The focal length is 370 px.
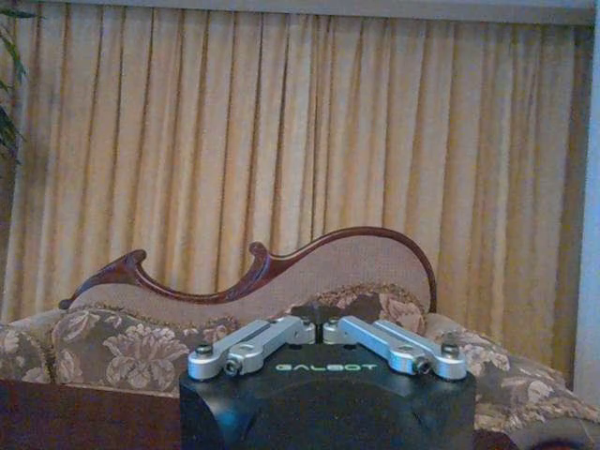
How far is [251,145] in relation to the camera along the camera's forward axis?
2197 millimetres

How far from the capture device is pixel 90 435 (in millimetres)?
387

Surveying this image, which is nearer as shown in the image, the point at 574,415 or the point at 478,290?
the point at 574,415

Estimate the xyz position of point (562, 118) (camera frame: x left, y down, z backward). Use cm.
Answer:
(-156.1, -63.7, -212.9)

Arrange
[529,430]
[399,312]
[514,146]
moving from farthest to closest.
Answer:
[514,146] → [399,312] → [529,430]

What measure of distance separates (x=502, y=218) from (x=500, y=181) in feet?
0.719

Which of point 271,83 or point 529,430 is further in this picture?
point 271,83

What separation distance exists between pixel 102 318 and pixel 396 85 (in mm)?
1970

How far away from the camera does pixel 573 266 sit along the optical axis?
2.082m

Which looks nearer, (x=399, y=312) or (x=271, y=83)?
(x=399, y=312)

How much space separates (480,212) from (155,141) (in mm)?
2003

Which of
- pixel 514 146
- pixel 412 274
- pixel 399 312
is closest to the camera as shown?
pixel 399 312

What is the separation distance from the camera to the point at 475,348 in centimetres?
111.8

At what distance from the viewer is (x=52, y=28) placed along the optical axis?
2.279 m

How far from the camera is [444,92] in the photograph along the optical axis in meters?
2.167

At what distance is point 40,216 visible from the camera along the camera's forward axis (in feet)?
7.438

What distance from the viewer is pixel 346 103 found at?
2199 mm

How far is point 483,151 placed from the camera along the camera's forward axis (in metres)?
2.159

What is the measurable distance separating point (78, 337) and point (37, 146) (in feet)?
4.946

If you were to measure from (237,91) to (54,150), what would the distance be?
1.203 meters

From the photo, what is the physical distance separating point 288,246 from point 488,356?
1.284m

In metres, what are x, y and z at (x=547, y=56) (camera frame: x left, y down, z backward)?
(-1.485, -1.011, -2.155)

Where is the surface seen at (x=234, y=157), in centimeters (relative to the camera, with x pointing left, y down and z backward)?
(36.6, -41.7, -220.4)
